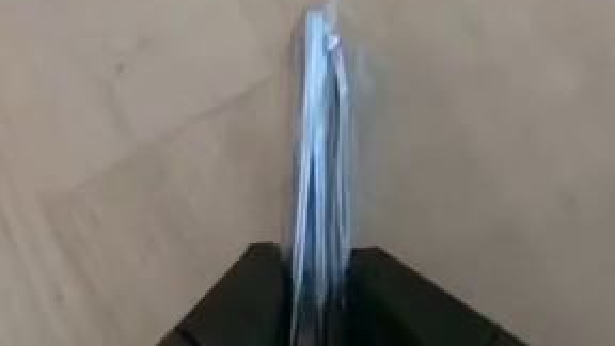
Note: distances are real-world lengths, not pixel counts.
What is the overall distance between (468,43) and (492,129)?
0.54 inches

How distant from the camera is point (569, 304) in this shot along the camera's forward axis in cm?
10.7

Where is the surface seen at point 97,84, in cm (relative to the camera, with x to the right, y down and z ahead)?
(-3.4, -1.4, 10.8)

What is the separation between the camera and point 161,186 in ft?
0.348

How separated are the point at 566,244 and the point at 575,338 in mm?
14

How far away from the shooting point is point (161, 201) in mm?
106

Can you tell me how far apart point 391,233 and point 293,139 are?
0.068 feet

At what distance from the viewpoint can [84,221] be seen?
10.7 centimetres

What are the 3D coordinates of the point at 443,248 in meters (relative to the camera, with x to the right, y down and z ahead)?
(0.020, 0.011, 0.107)

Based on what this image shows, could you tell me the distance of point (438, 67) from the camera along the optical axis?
10.9cm

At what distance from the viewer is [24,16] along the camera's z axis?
0.109 m

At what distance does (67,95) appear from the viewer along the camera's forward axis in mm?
108

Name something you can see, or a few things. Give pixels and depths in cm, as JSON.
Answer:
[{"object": "shiny silver foil tube", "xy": [317, 171], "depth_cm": 10.2}]

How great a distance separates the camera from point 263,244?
10.8 centimetres
